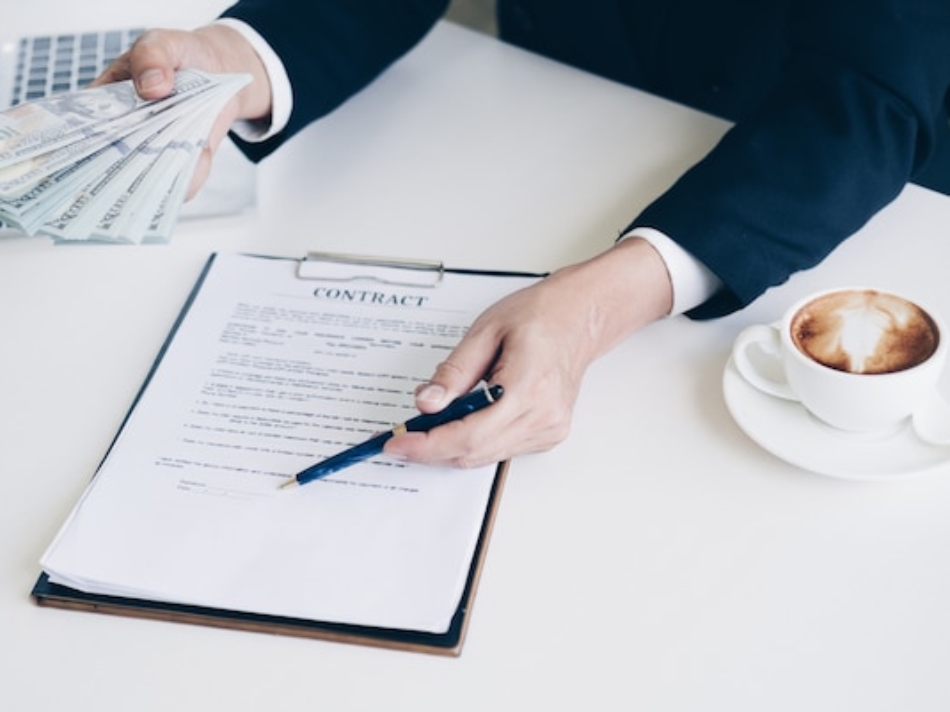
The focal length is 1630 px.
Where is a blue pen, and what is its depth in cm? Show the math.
Position in the image: (400, 430)
Opposite edges: (279, 487), (501, 387)
Size in pixels = sqrt((501 - 279)^2 + (487 - 387)^2) = 243 px
Real size ≈ 12.7 cm
Distance = focal length * real size / size in pixels = 1630 * 12.7 / 243 = 85.2 cm
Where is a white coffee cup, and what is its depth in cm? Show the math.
Position in the image: (849, 357)
Opposite edges: (734, 352), (945, 363)
Size in pixels = sqrt((945 - 734)^2 + (363 - 352)^2) = 211 px
Real size ≈ 10.9 cm
Distance = focal length * real size / size in pixels = 1630 * 10.9 / 211 = 84.2 cm
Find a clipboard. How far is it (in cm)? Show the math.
Position in the image: (290, 622)
Opposite edges: (233, 625), (443, 267)
Size in pixels = sqrt((443 - 233)^2 + (625 - 267)^2) = 415 px
Real size ≈ 20.7 cm
Distance = focal length * real size / size in pixels = 1630 * 20.7 / 415 = 81.3 cm
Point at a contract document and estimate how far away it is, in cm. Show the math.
Position in the image: (272, 425)
Opposite edges: (41, 602), (531, 276)
Size in pixels = sqrt((531 - 41)^2 + (602 - 276)^2) = 589 px
Real size ≈ 31.4 cm
Distance = focal length * real size / size in pixels = 1630 * 31.4 / 589 = 86.9 cm
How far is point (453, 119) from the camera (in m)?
1.144
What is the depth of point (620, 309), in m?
0.918
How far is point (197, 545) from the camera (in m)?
0.831
